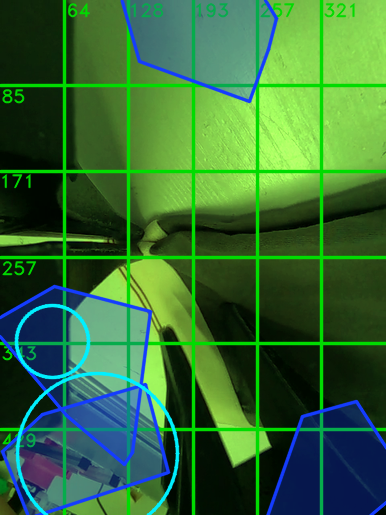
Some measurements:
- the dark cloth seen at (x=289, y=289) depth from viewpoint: 137mm
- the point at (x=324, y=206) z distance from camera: 108mm
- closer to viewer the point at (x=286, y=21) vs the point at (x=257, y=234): the point at (x=286, y=21)
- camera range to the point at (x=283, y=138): 98mm
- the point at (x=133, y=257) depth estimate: 126mm
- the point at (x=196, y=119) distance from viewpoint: 103mm
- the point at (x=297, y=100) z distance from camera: 89mm
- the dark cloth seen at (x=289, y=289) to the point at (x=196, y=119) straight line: 80mm
